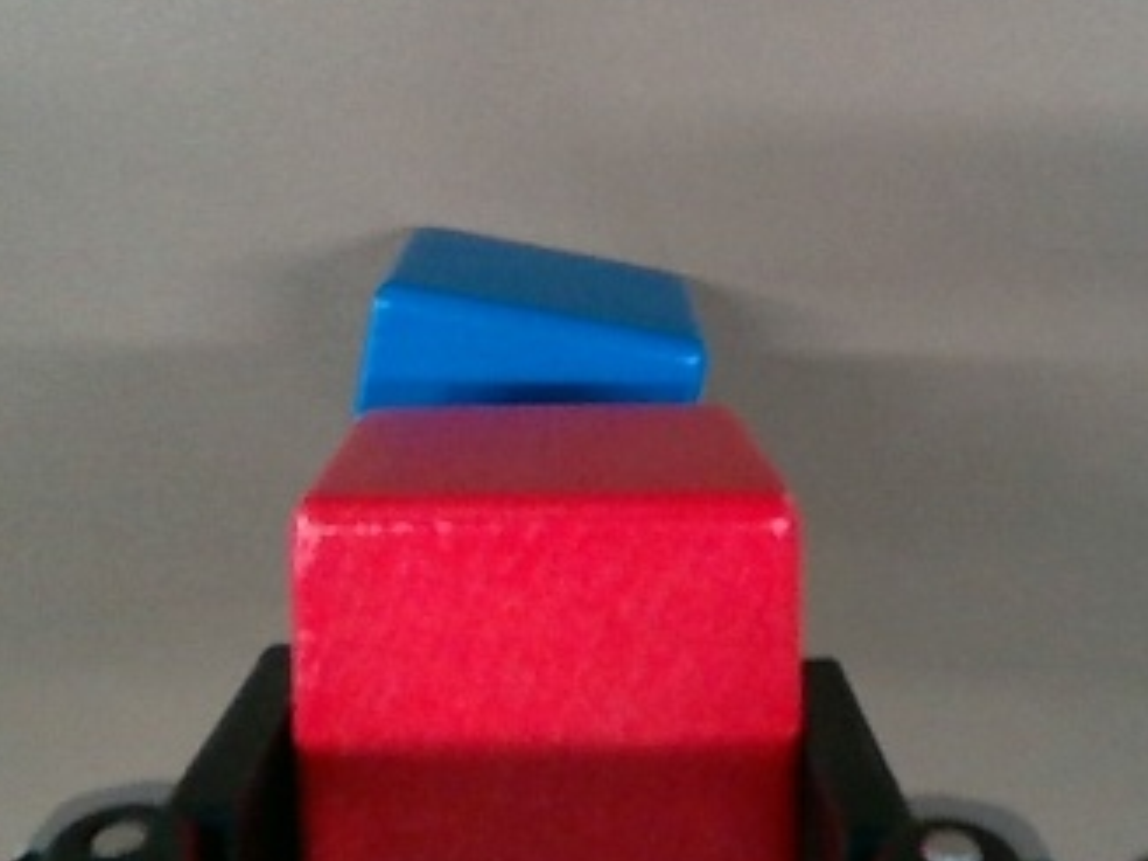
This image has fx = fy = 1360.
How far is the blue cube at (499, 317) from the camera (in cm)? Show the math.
Actual size: about 5.2 cm
Edges: (366, 322), (695, 312)
Apparent size = sqrt((695 - 366)^2 + (322 - 312)^2) = 329 px
Distance from the camera = focal length * actual size / apparent size = 1360 * 5.2 / 329 = 21.5 cm
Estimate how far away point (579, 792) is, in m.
0.138
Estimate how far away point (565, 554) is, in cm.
13.8
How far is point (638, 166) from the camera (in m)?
0.234
